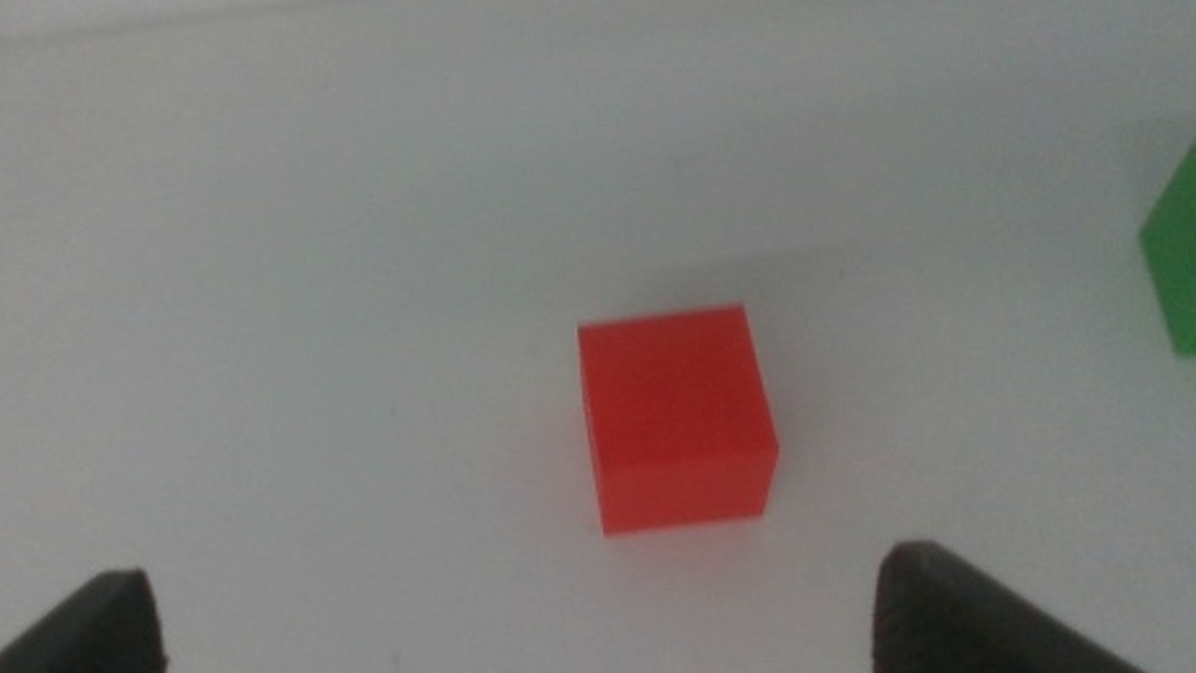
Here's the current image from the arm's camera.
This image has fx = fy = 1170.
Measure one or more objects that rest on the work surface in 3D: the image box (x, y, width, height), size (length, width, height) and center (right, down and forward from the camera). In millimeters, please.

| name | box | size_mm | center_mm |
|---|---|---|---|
| red cube | [577, 304, 201, 230] | [51, 49, 52] | [23, 30, 365] |

